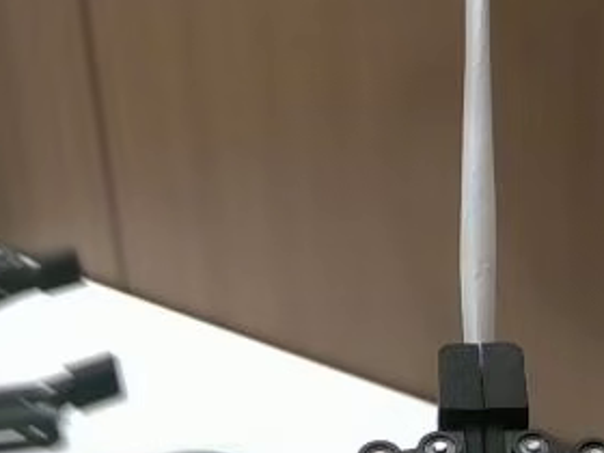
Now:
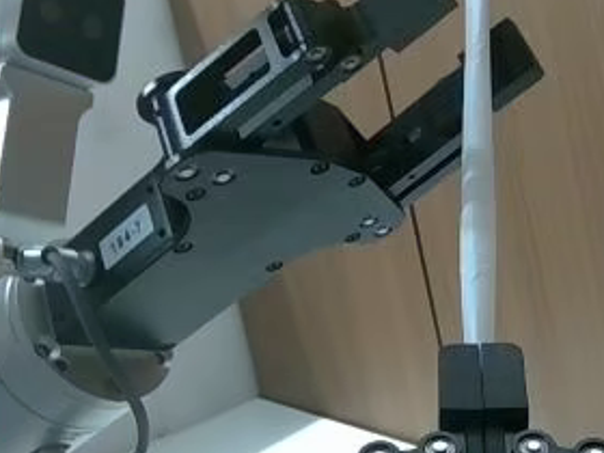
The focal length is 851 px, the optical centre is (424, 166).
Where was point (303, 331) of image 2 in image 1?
out of view
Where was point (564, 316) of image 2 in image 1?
[222, 152]
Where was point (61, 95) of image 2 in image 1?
out of view
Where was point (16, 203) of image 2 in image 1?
out of view
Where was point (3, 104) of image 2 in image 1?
out of view
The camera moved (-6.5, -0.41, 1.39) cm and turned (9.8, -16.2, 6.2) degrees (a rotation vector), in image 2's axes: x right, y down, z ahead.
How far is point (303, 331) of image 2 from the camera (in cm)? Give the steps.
Match in image 1: out of view, so can't triangulate
Depth by eye ~ 93.3 cm
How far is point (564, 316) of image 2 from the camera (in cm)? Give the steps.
Match in image 1: (222, 152)
Lens distortion: small
Corrected for the turn = (222, 152) rotated by (-9.8, 16.2, -6.2) degrees = (473, 307)
Parallax in x = 473 - 564 = -91 px
Pixels from centre = 473 - 424 = 49 px
Depth = (focal length * move right - pixels from centre * move ahead) / parallax = (851 * (-6.5) - 49 * 1.39) / (-91) = (-5531.5 - 68.11) / (-91) = -5599.61 / (-91) = 61.5 cm
